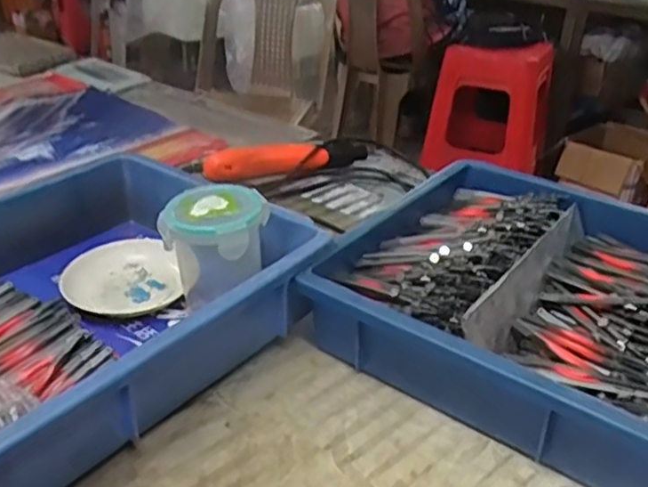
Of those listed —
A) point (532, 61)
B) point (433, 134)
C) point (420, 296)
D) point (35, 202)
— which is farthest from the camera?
point (433, 134)

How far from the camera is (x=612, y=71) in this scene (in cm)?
230.3

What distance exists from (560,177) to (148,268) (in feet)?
5.389

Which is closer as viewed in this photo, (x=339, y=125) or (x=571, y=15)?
(x=571, y=15)

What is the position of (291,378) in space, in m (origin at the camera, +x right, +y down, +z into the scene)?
(-0.026, 0.105, 0.523)

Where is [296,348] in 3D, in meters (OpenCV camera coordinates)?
(-0.023, 0.087, 0.556)

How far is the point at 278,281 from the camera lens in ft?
1.664

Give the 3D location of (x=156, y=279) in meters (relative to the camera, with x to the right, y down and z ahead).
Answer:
(-0.153, 0.032, 0.612)

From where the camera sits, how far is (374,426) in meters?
0.486

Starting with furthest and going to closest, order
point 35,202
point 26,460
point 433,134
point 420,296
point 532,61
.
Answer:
point 433,134, point 532,61, point 35,202, point 420,296, point 26,460

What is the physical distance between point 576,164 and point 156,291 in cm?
168.1

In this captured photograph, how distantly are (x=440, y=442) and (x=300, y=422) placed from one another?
0.101 meters

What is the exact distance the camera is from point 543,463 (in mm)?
452

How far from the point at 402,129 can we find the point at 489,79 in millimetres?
407

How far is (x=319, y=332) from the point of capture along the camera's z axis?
1.807ft

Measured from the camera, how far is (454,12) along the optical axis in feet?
6.812

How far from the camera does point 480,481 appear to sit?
44.4 cm

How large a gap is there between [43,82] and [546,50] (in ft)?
4.600

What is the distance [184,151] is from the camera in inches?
35.56

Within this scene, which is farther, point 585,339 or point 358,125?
point 358,125

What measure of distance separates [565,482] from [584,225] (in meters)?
0.277

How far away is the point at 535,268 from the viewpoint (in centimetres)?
54.9

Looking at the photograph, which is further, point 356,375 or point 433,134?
point 433,134
